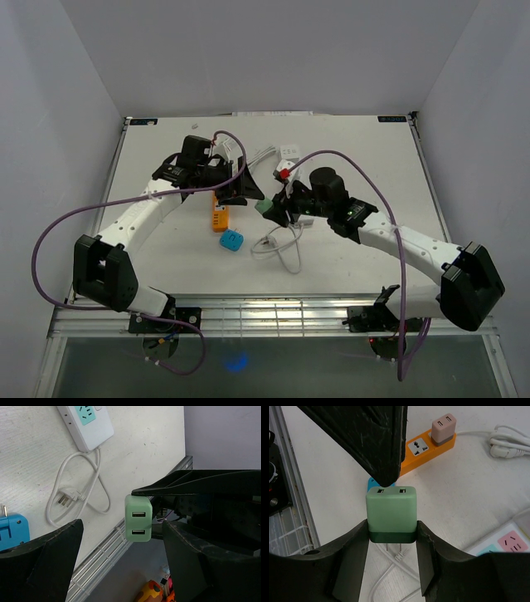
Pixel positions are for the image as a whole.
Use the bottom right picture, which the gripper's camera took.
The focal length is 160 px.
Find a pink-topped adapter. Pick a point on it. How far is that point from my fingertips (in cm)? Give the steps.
Where the fingertips would meet: at (392, 524), depth ≈ 14.9 cm
Pink-topped adapter: at (444, 424), depth ≈ 28.2 cm
Forward = object depth − fingertip depth = 28.2 − 14.9 = 13.3 cm
Right of the fingertips ≈ 8.5 cm
Down from the fingertips ≈ -16.2 cm
Straight-line distance = √(forward² + right² + down²) = √(13.3² + 8.5² + (-16.2)²) = 22.6 cm
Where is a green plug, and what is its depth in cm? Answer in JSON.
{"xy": [391, 513], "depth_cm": 12.4}
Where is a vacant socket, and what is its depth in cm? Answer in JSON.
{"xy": [416, 446], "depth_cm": 33.2}
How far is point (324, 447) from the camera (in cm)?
40.6
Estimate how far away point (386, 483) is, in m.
0.103
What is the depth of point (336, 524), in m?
0.342
